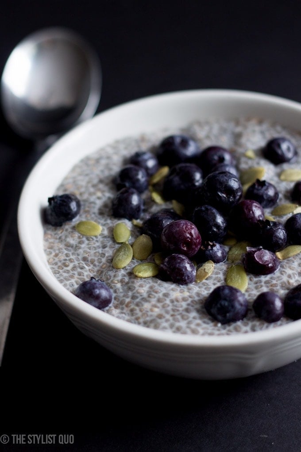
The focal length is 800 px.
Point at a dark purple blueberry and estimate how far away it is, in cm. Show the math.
Location: (219, 191)
Edges: (194, 196), (241, 186)
Size in the image = sqrt((241 - 194)^2 + (196 - 186)^2) = 48 px
Physical size: about 1.7 cm
Distance from the camera = focal length * physical size / size in the image = 800 * 1.7 / 48 = 28.3 cm
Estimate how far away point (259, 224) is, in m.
0.276
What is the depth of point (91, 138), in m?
0.335
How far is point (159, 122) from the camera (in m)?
0.349
